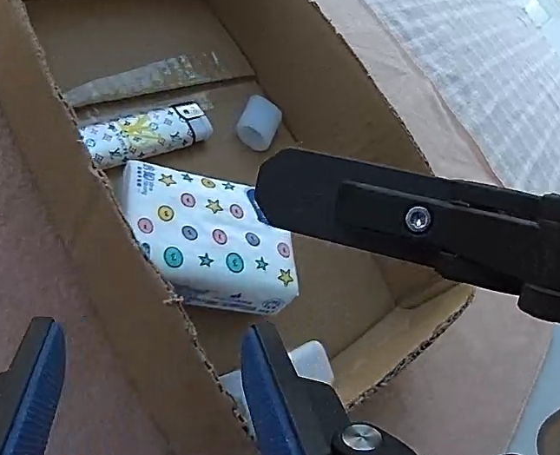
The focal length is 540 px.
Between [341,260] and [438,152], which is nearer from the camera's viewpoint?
[341,260]

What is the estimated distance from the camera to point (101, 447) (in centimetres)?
17.8

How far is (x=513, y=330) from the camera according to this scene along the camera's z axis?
372mm

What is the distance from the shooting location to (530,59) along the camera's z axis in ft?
2.434

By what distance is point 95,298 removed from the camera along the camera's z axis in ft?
0.635

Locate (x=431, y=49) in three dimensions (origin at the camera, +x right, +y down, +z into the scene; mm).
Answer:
(161, -174, 508)

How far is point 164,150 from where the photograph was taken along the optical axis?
24.2cm

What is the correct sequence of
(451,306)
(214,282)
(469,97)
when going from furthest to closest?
(469,97)
(451,306)
(214,282)

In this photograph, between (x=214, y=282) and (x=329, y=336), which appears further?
(x=329, y=336)

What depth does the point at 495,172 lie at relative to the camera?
17.81 inches

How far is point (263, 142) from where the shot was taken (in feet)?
0.914

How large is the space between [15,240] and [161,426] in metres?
0.093

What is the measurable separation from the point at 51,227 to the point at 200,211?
0.202ft

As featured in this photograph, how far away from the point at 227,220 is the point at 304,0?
0.474 feet

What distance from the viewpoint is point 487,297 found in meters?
0.366

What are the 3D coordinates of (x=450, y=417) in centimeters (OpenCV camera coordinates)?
(10.5, 11.1, 29.4)

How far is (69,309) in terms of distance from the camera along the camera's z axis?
0.193 meters

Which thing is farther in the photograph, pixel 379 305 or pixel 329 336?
pixel 379 305

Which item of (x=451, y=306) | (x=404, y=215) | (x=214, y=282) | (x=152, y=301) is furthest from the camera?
(x=451, y=306)

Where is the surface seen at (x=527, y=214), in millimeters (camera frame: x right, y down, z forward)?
(52, -2, 104)

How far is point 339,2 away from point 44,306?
36.7cm

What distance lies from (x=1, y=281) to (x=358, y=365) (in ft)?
0.499

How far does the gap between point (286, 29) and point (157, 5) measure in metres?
0.079
